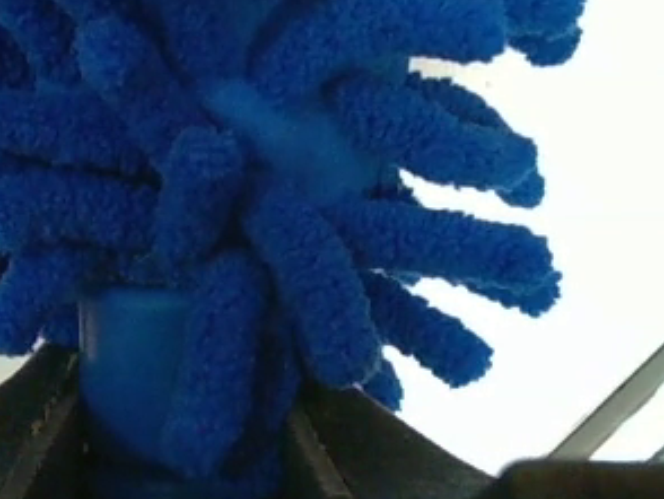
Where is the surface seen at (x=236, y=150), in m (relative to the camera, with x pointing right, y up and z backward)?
(-0.011, 0.011, -0.099)

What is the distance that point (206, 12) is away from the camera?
0.322 feet

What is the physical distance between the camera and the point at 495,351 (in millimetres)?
207

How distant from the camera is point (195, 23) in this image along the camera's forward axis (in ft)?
0.321

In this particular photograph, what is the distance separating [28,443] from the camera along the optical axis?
0.277 feet

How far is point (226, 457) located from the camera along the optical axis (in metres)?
0.102

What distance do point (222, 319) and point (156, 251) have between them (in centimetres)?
1.1

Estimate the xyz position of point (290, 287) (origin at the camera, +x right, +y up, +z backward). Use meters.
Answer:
(-0.005, -0.004, -0.102)

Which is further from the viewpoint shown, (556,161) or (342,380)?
(556,161)

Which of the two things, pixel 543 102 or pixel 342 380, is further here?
pixel 543 102

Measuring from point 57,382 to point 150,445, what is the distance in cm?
1.4

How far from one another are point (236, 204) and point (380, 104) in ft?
0.068

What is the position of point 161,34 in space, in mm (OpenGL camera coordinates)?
(-19, 25, -99)

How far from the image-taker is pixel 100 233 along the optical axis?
0.340ft

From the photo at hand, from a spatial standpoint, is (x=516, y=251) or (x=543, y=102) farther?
(x=543, y=102)

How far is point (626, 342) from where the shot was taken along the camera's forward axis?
206 millimetres

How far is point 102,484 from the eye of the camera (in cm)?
10.3

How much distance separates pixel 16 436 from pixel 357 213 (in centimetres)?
4.8

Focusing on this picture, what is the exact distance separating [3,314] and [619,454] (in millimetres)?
152

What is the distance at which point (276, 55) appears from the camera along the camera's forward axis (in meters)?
0.102
